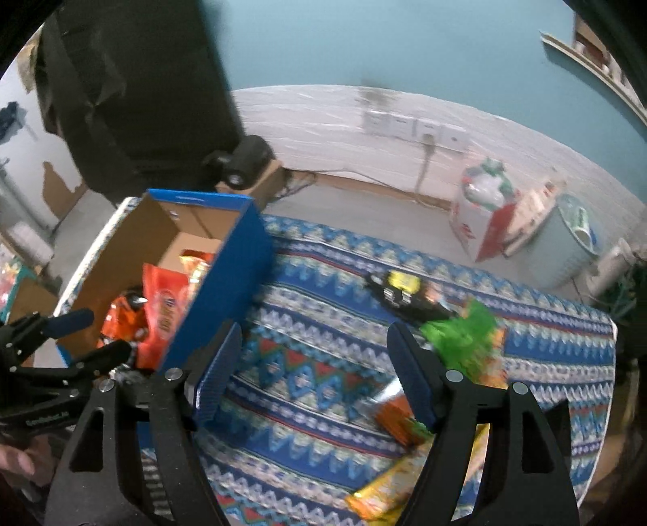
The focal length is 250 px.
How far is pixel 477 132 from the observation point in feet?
1.802

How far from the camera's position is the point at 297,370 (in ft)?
0.870

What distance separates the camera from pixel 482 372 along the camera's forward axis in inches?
7.10

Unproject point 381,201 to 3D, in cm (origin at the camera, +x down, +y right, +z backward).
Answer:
(-22.8, 25.7, -89.4)

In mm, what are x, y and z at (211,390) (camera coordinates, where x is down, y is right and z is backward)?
(45, -36, -74)

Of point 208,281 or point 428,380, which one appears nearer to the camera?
point 428,380

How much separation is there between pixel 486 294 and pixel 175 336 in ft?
1.194

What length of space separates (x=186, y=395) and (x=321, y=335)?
0.753 ft

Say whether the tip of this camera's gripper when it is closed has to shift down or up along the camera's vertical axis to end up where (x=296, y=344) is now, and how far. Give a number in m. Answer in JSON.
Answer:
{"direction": "down", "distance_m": 0.059}

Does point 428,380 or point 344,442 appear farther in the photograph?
point 344,442

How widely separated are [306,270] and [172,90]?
0.723m

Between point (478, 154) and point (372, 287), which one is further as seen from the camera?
point (478, 154)

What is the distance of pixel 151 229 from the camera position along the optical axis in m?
0.364

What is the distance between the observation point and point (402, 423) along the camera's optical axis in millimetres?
194

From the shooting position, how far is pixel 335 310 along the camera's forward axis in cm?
30.1

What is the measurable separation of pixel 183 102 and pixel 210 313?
743mm

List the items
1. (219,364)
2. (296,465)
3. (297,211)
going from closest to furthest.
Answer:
(219,364), (296,465), (297,211)

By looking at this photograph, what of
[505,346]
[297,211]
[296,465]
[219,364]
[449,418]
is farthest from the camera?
[297,211]

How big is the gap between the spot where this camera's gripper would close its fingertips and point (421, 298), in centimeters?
15.1

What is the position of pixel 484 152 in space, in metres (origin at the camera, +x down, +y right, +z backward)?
(-0.342, 0.535, -0.587)

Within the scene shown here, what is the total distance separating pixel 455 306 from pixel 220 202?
1.079 ft

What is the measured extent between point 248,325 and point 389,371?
0.181 metres

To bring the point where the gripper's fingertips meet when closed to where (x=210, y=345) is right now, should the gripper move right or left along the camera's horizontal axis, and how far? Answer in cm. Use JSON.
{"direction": "left", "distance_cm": 4.2}

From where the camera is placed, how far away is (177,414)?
5.5cm

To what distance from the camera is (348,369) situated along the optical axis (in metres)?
0.267

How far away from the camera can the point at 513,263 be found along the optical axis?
0.670 meters

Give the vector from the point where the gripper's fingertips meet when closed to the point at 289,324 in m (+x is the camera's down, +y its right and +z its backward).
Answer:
(0.037, -0.029, -0.159)
